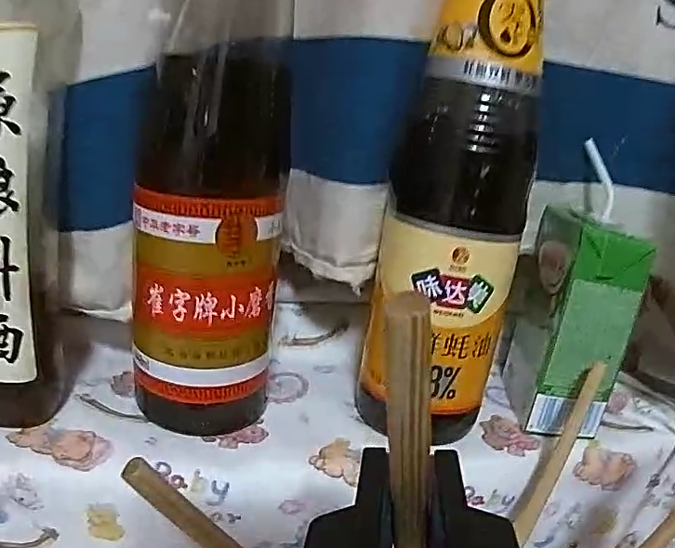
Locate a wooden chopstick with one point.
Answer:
[407, 367]

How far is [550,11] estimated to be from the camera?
9.56 inches

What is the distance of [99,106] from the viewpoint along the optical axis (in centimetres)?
21.5

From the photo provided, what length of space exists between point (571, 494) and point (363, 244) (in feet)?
0.54

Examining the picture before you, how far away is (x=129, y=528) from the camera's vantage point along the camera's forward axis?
0.21 m

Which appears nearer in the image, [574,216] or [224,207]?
[224,207]

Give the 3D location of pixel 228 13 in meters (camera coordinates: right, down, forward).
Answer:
(-0.043, -0.098, 0.197)

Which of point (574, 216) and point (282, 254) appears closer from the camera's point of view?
point (574, 216)

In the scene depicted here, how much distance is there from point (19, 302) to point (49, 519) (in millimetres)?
88

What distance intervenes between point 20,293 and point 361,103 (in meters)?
0.16

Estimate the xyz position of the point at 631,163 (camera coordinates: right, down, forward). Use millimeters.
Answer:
(163, -65, 287)

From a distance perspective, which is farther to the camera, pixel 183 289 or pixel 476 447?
pixel 476 447

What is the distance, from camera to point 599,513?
270mm

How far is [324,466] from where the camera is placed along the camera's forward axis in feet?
0.74

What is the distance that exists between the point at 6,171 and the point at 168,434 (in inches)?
5.00

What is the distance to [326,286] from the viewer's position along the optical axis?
0.33m

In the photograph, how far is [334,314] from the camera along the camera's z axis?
0.33 meters

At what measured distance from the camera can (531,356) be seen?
0.902 ft

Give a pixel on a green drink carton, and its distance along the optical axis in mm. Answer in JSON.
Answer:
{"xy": [577, 330], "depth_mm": 250}
